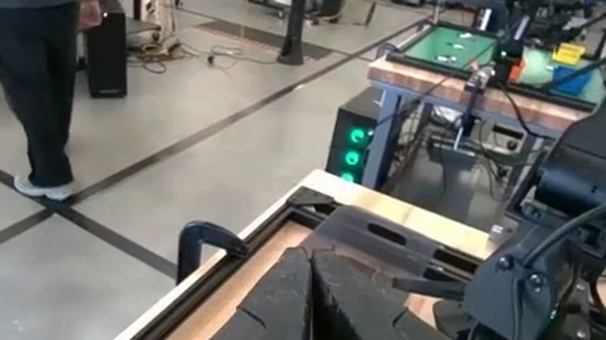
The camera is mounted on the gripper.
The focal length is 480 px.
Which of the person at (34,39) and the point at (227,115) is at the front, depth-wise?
person at (34,39)
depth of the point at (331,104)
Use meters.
3.7
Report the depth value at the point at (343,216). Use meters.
0.7
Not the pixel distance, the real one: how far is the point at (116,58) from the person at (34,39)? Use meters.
1.4
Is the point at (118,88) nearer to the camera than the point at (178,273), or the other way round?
point at (178,273)
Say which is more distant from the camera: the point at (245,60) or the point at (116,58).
point at (245,60)
